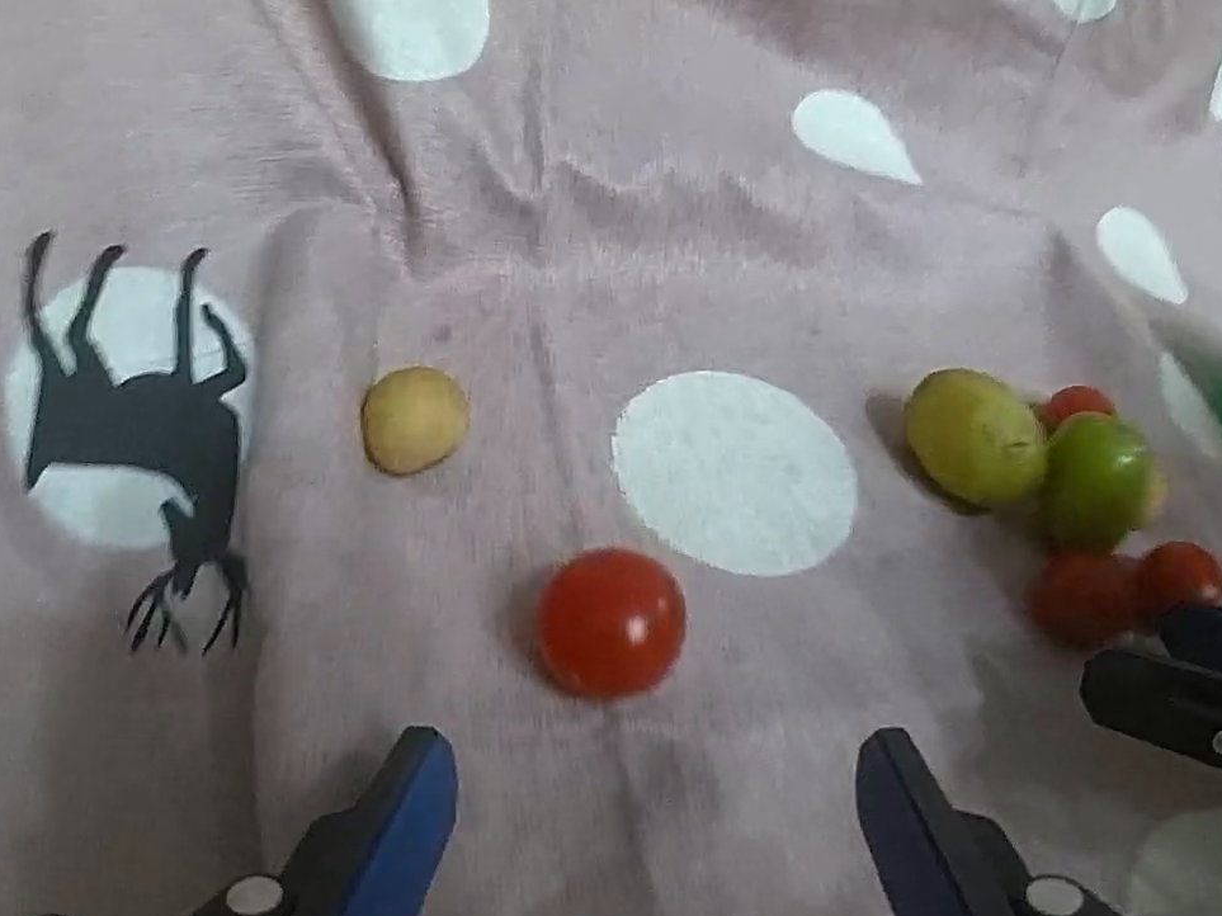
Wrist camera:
If the camera image were flipped horizontally, on which side of the green fruit @ [972, 434] would the round red tomato @ [1176, 571] appear, right or left?
Answer:
Left
Shove the cherry tomato @ [613, 612] toward the green fruit @ [972, 434]: does it go right or left in this picture?
Answer:
Right
If this photo were flipped top-to-bottom, would the cherry tomato @ [613, 612] appear to the right or left of the round red tomato @ [1176, 571]?
Answer:
Left
With y growing downward, would a filter keeping objects whose y is smaller than the y of the green fruit @ [972, 434] keep the cherry tomato @ [613, 612]?
Answer:
No
